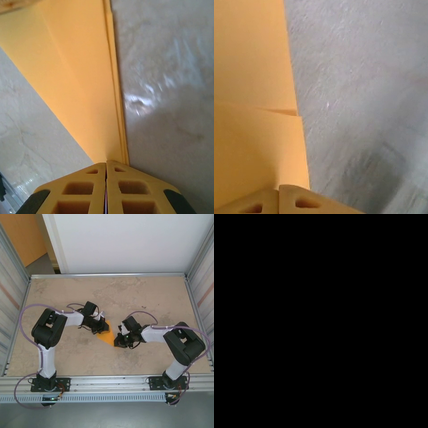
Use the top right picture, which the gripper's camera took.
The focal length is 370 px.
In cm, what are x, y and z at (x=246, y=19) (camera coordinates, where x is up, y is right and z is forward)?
(1.6, -1.3, 6.4)

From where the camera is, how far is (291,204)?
0.266 ft

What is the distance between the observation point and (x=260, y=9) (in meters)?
0.07

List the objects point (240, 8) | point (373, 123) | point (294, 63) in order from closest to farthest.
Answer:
1. point (240, 8)
2. point (294, 63)
3. point (373, 123)

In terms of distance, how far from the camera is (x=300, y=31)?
0.08m

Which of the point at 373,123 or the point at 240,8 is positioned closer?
the point at 240,8

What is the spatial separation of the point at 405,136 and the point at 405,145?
0.01 metres

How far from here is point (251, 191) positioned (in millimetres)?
87

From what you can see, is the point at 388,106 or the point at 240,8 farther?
the point at 388,106

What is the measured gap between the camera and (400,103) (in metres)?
0.17

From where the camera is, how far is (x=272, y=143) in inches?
3.48

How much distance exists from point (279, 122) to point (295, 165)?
19 millimetres

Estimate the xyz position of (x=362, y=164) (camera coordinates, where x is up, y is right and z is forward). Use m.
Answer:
(-0.023, 0.016, 0.157)

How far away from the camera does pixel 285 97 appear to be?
0.09m

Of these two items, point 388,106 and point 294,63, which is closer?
point 294,63

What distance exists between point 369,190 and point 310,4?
0.12 meters

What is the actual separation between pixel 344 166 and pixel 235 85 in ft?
0.26

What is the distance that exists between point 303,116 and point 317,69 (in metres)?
0.01

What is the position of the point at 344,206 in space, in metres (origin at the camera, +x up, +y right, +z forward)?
(-0.021, 0.005, 0.082)

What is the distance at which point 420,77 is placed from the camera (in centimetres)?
18.1

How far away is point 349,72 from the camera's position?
111 mm

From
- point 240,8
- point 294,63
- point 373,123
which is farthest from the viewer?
point 373,123
